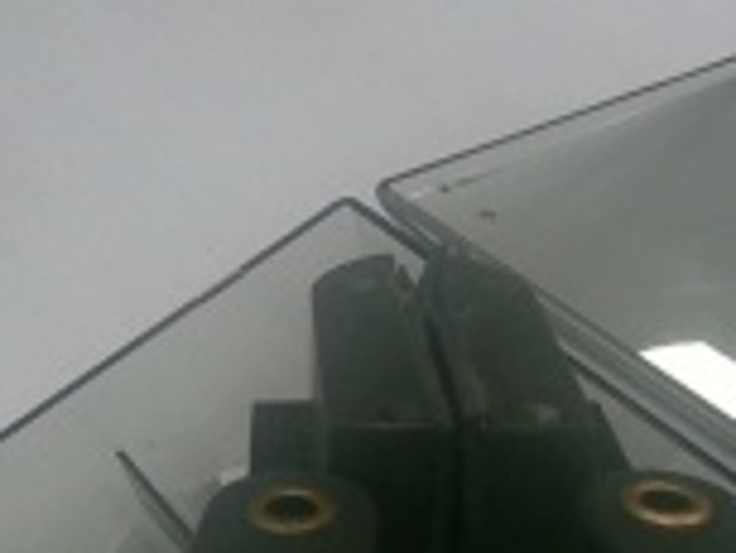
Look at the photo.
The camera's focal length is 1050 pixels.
Does the spot at (x=497, y=377) sit beyond the 20 centimetres mark from the camera? Yes or no?

No.

Does the spot at (x=574, y=262) sit beyond the 59 centimetres mark from the camera? Yes or no?

No.

Does the spot at (x=21, y=127) sit beyond the 20 centimetres mark from the camera? Yes or no?

Yes.

Does the spot at (x=165, y=540) sit beyond the 12 centimetres mark from the camera? Yes or no?

Yes.

